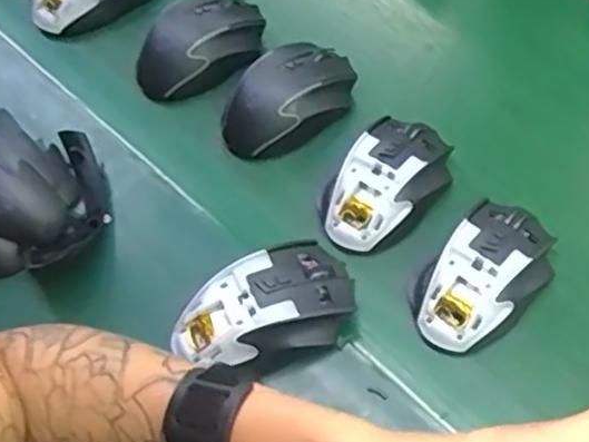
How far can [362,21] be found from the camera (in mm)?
651

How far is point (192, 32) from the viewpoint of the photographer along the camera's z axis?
0.590m

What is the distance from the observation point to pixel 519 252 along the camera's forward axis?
45.5 centimetres

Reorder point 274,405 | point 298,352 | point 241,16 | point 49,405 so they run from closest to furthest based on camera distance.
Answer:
point 274,405 < point 49,405 < point 298,352 < point 241,16

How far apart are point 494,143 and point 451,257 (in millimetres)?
173

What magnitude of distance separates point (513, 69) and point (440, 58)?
0.196 meters

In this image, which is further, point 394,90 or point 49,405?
point 394,90

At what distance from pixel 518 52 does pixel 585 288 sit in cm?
37.2

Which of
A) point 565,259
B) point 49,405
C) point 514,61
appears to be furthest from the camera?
point 514,61

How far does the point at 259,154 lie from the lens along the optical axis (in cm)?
55.7

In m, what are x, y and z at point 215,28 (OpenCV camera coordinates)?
(-0.061, -0.154, 0.597)

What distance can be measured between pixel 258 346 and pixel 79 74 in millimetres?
329

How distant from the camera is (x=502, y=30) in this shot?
30.43 inches

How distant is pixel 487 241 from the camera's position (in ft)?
1.518

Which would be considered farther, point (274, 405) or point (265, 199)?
point (265, 199)

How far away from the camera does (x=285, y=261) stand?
0.467 meters

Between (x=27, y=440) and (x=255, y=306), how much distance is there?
0.456 ft

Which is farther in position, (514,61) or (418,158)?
(514,61)

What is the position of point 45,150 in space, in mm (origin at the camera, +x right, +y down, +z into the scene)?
(-177, -50, 554)

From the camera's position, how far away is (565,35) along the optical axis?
750 millimetres

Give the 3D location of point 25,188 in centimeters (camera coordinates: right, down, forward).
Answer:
(-18.0, -2.2, 52.1)

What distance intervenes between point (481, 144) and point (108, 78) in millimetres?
317

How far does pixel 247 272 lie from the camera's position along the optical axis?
0.458 meters
